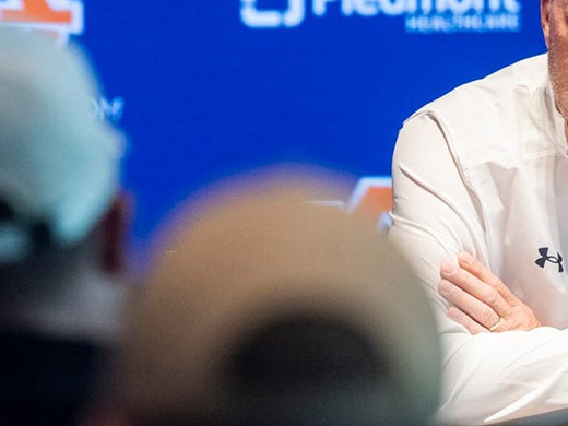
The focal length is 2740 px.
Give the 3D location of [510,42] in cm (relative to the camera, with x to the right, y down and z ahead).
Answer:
(65, -49, 787)

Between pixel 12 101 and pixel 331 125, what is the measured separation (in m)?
7.11

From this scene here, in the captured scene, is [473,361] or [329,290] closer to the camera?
[329,290]

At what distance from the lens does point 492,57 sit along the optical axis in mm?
7886

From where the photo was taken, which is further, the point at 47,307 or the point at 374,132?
the point at 374,132

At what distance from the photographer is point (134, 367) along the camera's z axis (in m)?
0.68

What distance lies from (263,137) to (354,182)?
7.08 metres

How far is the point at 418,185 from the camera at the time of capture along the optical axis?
5.80 meters

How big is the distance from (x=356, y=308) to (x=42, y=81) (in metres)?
0.26

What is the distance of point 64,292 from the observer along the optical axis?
93 cm

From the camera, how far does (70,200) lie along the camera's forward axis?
92 cm

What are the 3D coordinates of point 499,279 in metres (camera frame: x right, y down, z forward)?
(0.46, 0.14, 5.87)

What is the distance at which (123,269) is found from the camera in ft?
2.96

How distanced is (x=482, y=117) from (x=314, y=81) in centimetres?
194

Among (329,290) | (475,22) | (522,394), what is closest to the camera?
(329,290)

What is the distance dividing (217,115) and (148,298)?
287 inches

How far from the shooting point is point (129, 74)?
7964mm

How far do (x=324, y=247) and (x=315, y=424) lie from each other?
50 mm

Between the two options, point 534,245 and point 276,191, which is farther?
point 534,245

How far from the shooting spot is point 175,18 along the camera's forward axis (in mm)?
7923

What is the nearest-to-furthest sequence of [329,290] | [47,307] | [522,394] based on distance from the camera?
[329,290] < [47,307] < [522,394]

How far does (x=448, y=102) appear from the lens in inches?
242

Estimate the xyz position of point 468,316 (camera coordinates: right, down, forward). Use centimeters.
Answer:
(35, 20, 525)
